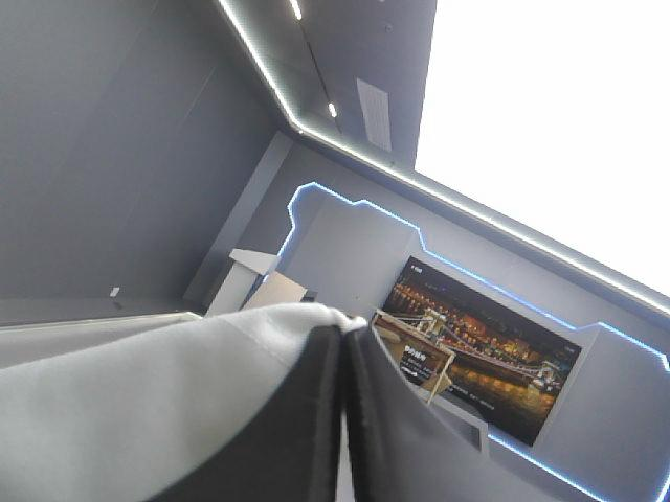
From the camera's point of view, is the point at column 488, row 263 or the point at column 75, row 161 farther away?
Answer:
It's the point at column 488, row 263.
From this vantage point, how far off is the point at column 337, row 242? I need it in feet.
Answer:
Close to 19.8 feet.
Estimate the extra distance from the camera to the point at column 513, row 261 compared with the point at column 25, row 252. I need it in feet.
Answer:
Something like 6.9 feet.
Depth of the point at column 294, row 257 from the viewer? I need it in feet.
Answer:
Approximately 20.0 feet.
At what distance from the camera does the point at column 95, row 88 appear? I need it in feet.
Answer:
That's 10.9 feet.
